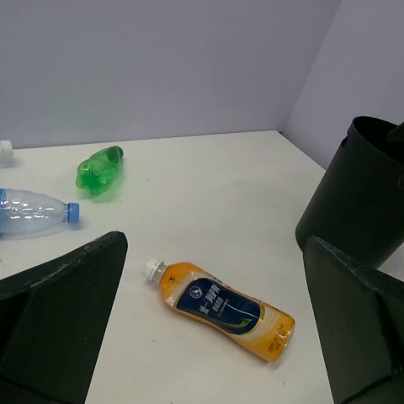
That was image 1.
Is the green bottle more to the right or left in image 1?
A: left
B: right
A
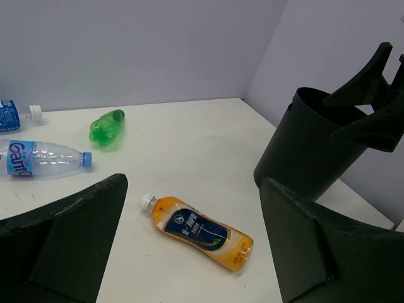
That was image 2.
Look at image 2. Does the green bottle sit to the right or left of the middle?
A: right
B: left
B
